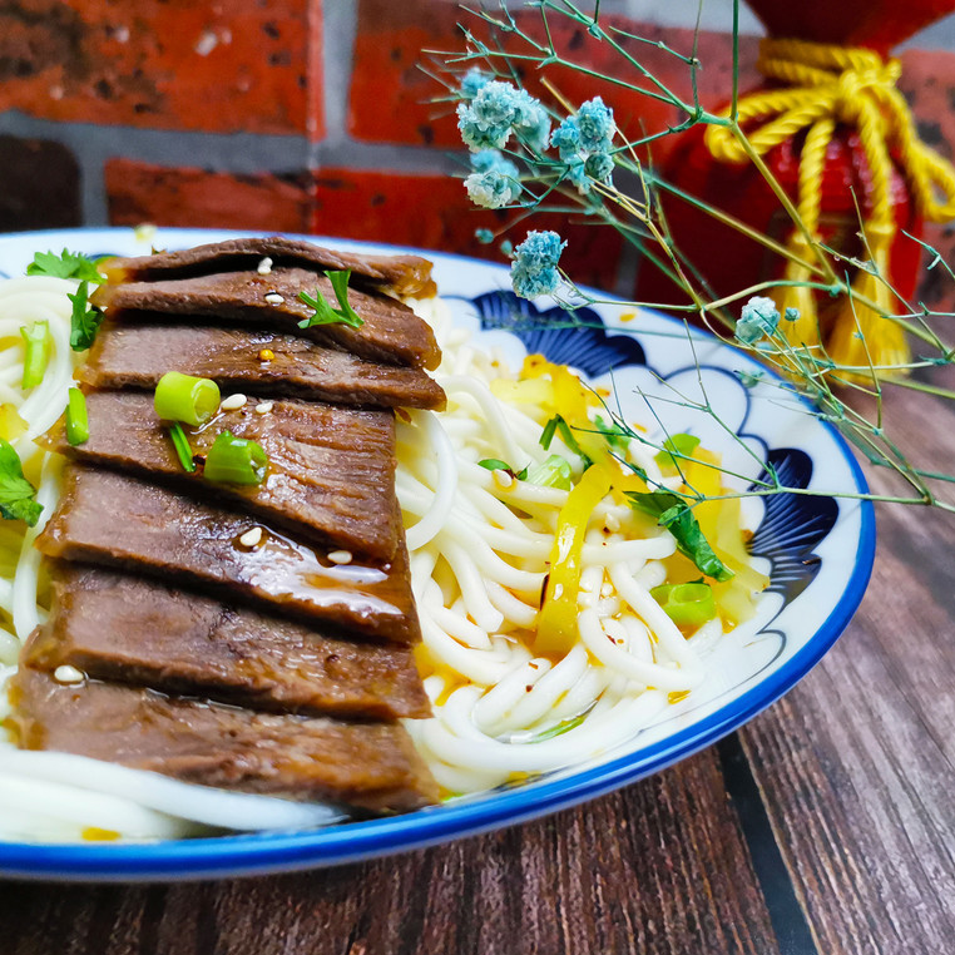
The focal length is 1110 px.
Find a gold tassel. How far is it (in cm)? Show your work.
Pixel: (869, 321)
Edge pixels: (861, 386), (880, 229)
Span in pixels = sqrt((880 - 861)^2 + (386 - 229)^2) = 158 px
Physical span ≈ 4.5 cm
Distance from the camera = focal length * physical span / span in pixels = 1110 * 4.5 / 158 = 31.6 cm
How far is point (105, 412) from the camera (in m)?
0.195
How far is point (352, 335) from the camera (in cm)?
20.6
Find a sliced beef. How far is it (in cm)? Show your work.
Pixel: (222, 745)
Edge pixels: (15, 708), (433, 781)
Span in pixels = sqrt((433 - 15)^2 + (781 - 708)^2) = 424 px
Physical span ≈ 6.3 cm
Distance from the camera = focal length * physical span / span in pixels = 1110 * 6.3 / 424 = 16.5 cm
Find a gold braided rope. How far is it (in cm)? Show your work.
Pixel: (879, 132)
Edge pixels: (816, 43), (881, 365)
Span in pixels = sqrt((881 - 816)^2 + (365 - 43)^2) = 328 px
Physical span ≈ 9.0 cm
Distance from the camera = focal length * physical span / span in pixels = 1110 * 9.0 / 328 = 30.5 cm
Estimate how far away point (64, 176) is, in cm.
34.8
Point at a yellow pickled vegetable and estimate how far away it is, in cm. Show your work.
Pixel: (568, 564)
Edge pixels: (548, 656), (592, 466)
Span in pixels = sqrt((592 - 548)^2 + (656 - 466)^2) = 195 px
Physical span ≈ 3.7 cm
Distance from the camera = focal length * physical span / span in pixels = 1110 * 3.7 / 195 = 21.1 cm
